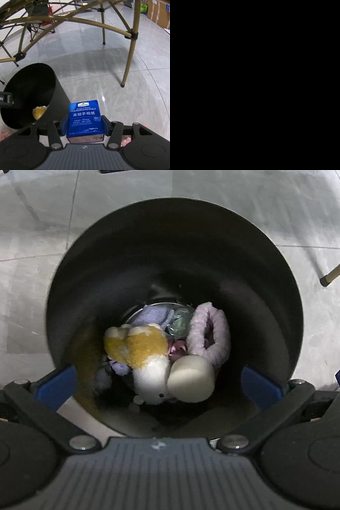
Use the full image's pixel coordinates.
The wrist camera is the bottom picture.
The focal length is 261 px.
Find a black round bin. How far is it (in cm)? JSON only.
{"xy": [283, 286], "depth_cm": 22.1}
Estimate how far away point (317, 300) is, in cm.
48.9
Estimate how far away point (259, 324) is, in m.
0.278
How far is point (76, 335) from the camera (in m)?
0.261
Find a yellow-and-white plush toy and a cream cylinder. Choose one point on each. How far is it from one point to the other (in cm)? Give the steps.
Yellow-and-white plush toy: pixel (142, 349), depth ≈ 33.1 cm
Cream cylinder: pixel (191, 379), depth ≈ 31.5 cm
Difference across the image ≈ 7.1 cm
Depth difference = 33.1 − 31.5 = 1.6 cm
Distance = √(difference across the image² + depth difference²) = √(7.1² + 1.6²) = 7.3 cm
